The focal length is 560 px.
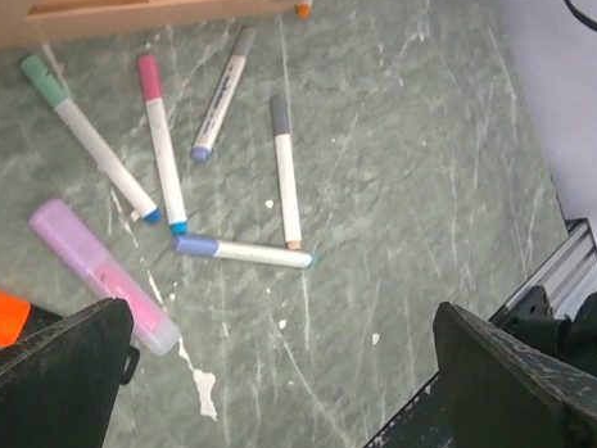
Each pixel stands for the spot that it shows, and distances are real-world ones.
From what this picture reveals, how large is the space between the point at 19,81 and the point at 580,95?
27.82 inches

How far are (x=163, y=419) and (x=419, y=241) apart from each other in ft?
1.013

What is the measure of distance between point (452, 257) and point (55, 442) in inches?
20.87

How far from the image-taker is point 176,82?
0.404 metres

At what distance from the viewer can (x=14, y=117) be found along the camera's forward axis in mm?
329

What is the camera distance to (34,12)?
0.332 metres

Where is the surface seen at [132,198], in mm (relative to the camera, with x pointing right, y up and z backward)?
(-107, 16, -360)

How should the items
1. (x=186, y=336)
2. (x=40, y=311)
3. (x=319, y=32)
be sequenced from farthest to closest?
(x=319, y=32), (x=186, y=336), (x=40, y=311)

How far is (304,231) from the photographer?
18.22 inches

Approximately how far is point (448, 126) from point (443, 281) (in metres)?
0.177

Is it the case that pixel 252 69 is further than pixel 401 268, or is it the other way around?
pixel 401 268

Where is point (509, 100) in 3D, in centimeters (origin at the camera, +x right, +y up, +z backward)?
(27.4, 16.0, -72.4)

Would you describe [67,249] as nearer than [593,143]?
Yes

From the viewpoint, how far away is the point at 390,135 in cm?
55.3

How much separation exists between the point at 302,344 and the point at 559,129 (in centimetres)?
55.0

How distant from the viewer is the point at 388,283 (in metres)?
0.520

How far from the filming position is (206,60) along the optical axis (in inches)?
16.65

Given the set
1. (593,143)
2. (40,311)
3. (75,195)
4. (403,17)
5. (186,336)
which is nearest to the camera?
(40,311)

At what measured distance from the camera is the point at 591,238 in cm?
82.2

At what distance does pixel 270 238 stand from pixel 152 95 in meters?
0.138

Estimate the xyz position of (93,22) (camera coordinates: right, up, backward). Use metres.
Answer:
(-0.124, 0.122, -0.340)

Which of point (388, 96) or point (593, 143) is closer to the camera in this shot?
point (388, 96)

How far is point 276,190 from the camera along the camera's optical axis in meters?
0.449
